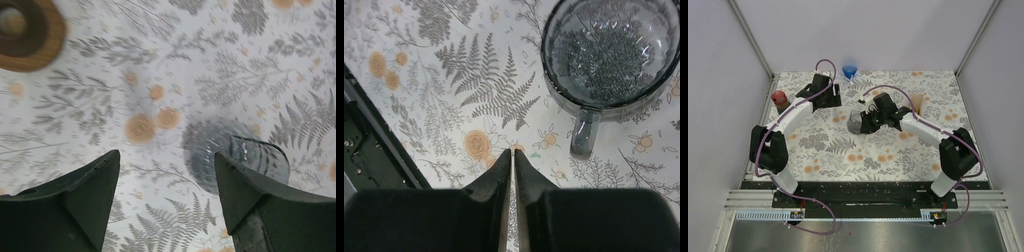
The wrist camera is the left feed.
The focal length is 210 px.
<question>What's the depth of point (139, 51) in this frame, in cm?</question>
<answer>~26.8cm</answer>
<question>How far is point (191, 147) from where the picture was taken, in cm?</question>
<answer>~30.1cm</answer>
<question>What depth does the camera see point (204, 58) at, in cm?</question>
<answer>~28.8cm</answer>
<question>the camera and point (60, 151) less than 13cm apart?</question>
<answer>no</answer>
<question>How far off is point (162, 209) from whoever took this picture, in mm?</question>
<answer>~303mm</answer>
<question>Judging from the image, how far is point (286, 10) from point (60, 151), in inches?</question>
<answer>~15.1in</answer>
